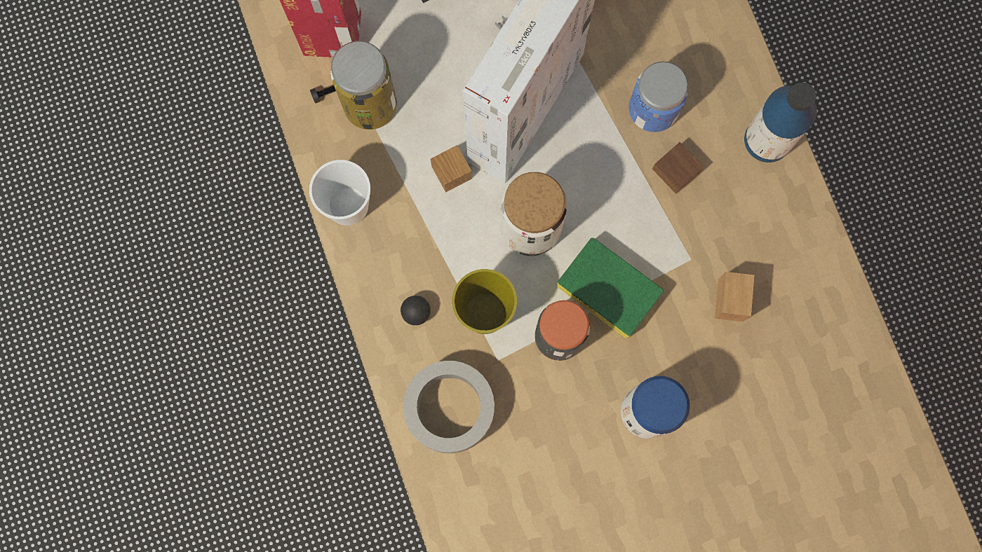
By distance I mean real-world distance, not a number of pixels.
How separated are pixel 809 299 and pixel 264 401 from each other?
1276 mm

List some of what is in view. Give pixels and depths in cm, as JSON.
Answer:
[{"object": "can", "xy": [655, 408], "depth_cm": 133.2}, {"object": "bottle", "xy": [781, 122], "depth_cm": 138.1}]

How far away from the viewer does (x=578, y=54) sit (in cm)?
149.0

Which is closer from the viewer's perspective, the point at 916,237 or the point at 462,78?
the point at 462,78

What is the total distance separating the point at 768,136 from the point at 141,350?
1.48 metres

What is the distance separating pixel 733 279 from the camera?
4.700ft

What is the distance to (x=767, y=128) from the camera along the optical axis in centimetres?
141.2

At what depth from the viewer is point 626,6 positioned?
1.55 meters

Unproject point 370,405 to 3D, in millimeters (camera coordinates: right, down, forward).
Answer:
(-245, 264, 2392)

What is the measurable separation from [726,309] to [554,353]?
217 mm

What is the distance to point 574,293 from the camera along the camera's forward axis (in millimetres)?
1446

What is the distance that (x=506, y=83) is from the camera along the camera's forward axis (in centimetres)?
123.9

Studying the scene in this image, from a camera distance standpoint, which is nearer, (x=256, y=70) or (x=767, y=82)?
(x=767, y=82)

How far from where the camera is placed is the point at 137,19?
2.54 meters

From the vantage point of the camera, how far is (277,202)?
2469 mm

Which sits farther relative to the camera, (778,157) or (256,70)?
(256,70)

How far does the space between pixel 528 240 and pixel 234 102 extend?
1.30 meters

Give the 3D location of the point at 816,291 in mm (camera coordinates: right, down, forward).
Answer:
(407, 20, 1479)
